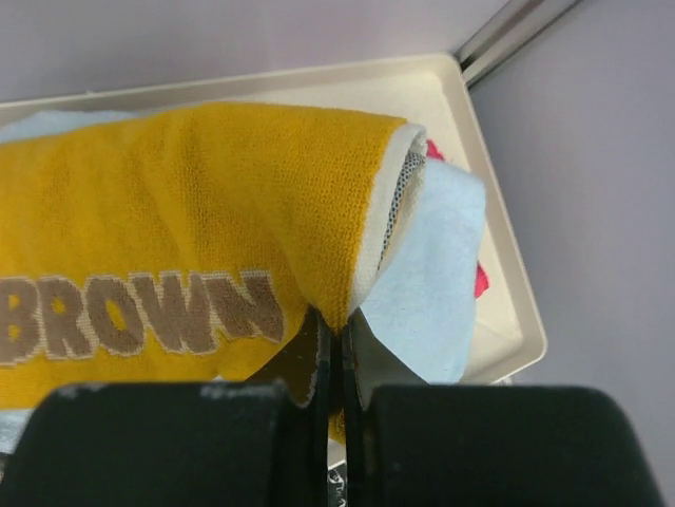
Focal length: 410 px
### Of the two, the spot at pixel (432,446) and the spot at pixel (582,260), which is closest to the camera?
The spot at pixel (432,446)

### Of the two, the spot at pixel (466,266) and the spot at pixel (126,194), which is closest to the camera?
The spot at pixel (126,194)

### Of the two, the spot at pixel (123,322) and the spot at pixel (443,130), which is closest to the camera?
The spot at pixel (123,322)

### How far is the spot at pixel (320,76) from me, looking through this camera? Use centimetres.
Approximately 32.8 cm

